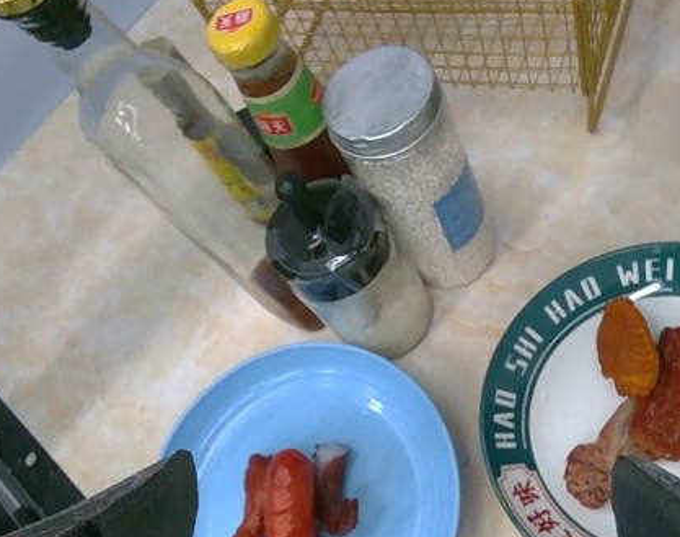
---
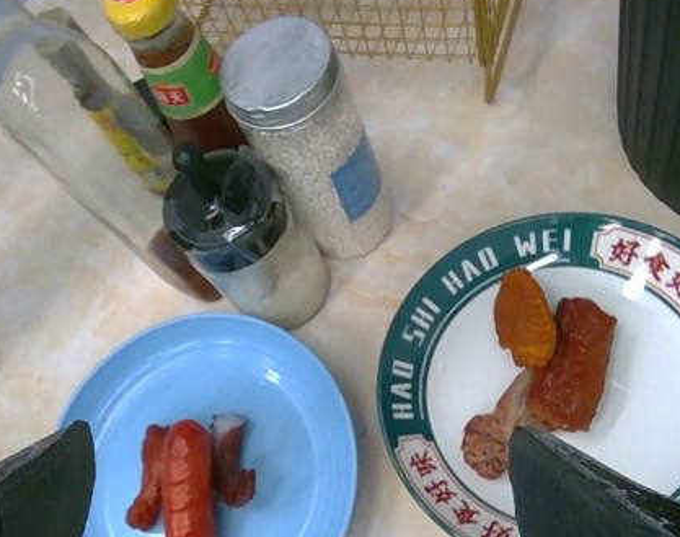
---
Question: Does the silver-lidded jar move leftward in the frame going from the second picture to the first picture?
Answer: no

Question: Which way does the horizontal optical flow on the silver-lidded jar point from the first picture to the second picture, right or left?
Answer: left

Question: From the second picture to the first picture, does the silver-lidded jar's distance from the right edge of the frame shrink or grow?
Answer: shrink

